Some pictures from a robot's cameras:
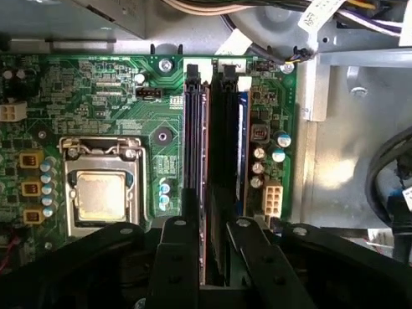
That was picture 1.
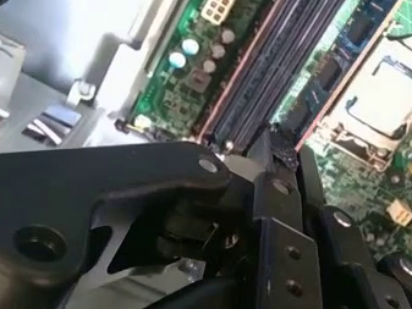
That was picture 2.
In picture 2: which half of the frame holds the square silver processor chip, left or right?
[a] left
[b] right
[b] right
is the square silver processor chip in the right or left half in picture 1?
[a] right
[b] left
[b] left
